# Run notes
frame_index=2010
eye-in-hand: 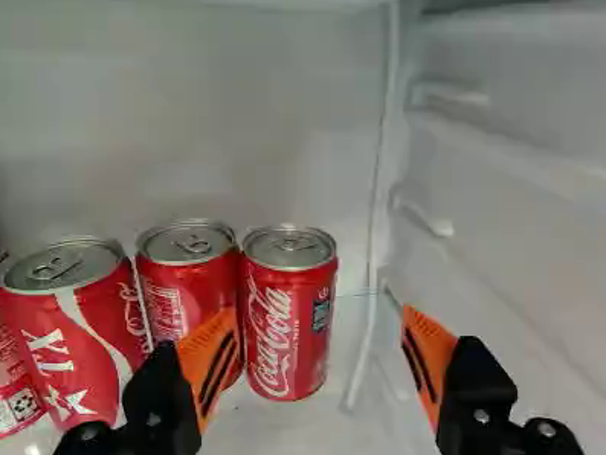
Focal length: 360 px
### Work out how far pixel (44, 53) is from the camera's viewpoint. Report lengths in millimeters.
240

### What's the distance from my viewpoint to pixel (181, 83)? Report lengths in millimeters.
261

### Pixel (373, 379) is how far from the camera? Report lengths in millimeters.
383

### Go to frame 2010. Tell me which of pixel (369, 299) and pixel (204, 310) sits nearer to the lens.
pixel (204, 310)

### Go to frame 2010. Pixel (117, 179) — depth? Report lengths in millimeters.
276

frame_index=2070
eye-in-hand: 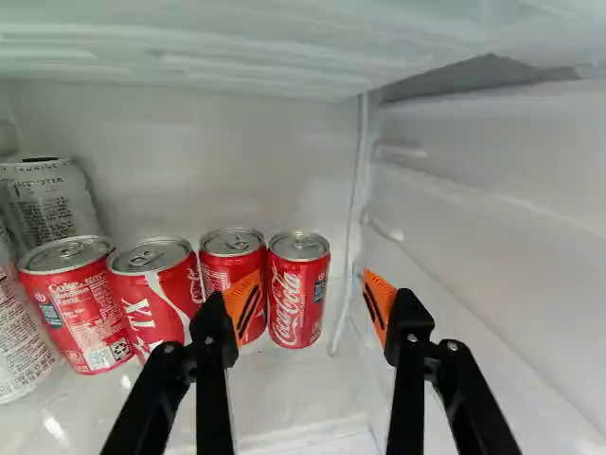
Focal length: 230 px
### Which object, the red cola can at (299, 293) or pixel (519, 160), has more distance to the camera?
red cola can at (299, 293)

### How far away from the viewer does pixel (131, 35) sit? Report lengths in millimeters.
86

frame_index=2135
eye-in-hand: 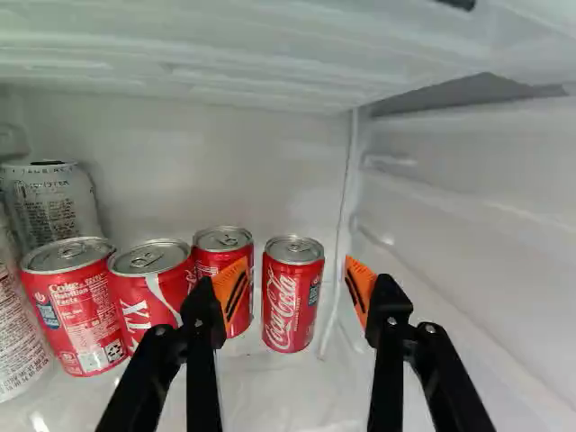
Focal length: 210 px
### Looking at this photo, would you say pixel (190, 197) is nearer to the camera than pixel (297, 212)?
yes

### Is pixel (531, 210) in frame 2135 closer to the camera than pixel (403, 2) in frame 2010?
yes

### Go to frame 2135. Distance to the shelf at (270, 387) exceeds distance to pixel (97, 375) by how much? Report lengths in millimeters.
162

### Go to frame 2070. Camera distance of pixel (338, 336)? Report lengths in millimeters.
401

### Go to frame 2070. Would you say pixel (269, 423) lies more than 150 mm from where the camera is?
yes

